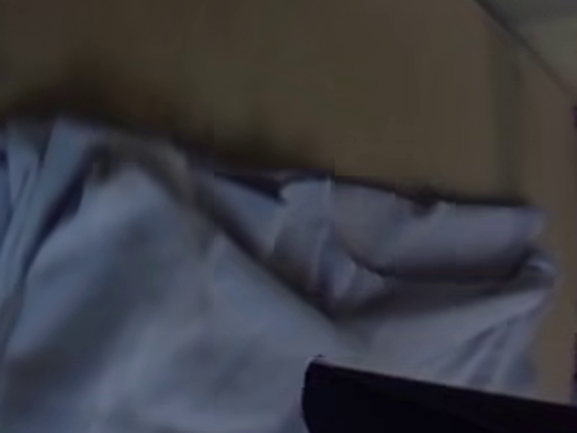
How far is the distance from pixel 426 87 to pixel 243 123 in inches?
9.60

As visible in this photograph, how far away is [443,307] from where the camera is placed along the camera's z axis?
17.06 inches

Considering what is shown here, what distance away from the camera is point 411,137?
48.1 centimetres

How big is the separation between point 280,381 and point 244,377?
0.026 m

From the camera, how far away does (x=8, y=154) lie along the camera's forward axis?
0.195 metres

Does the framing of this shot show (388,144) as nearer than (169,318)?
No

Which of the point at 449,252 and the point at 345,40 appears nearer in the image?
the point at 345,40

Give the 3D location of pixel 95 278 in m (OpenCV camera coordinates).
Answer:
(-0.063, 0.021, 0.209)

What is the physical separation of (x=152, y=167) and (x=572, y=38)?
67.8cm

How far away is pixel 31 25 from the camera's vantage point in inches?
8.40

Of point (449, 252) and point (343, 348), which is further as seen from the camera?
point (449, 252)

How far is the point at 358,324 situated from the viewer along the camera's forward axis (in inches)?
13.64

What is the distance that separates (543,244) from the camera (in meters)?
0.770

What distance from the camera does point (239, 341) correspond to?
0.265 metres

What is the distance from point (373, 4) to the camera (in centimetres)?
44.7

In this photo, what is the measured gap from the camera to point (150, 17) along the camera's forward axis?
264 millimetres

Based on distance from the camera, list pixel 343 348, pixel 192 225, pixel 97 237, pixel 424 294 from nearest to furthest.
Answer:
pixel 97 237, pixel 192 225, pixel 343 348, pixel 424 294

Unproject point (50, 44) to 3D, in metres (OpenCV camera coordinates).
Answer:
(-0.084, -0.063, 0.220)

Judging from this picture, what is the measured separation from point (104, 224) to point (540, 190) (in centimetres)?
67.7

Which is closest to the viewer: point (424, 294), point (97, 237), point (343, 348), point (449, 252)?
point (97, 237)

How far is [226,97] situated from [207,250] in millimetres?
91

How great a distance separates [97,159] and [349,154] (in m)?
0.219

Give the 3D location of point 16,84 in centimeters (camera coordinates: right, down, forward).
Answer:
(-9.2, -4.6, 20.7)
